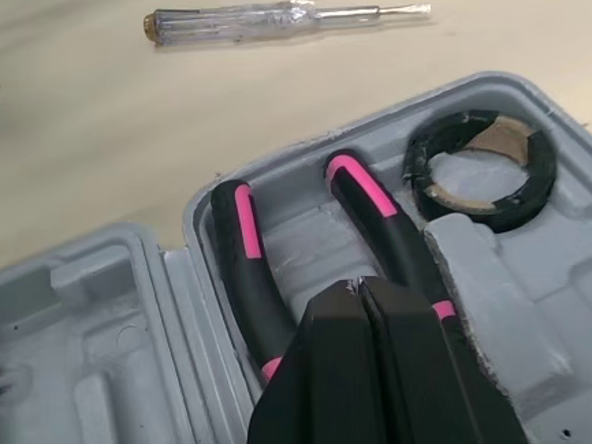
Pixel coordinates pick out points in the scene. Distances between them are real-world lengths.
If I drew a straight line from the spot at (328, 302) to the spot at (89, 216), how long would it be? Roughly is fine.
Just about 15 centimeters.

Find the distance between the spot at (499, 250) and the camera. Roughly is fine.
Maybe 15 centimeters.

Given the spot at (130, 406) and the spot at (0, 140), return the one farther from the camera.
The spot at (0, 140) lies farther out.

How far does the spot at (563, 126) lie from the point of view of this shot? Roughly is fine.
That's 16 centimeters.

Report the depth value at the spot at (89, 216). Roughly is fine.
It's roughly 20 centimeters from the lens.

